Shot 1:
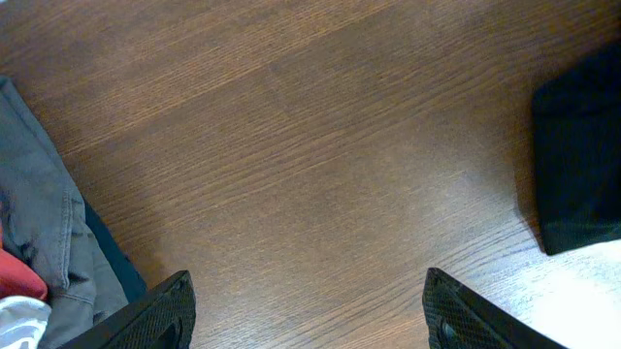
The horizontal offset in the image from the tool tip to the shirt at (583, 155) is 23.5 centimeters right.
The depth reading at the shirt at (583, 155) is 26.9 centimeters.
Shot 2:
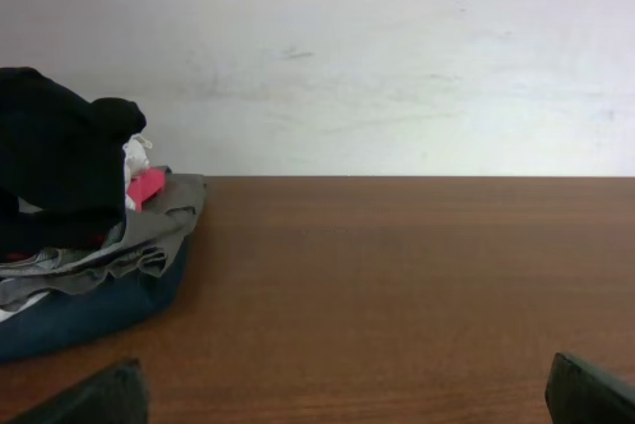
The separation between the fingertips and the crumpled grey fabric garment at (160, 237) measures 29.4 centimeters.
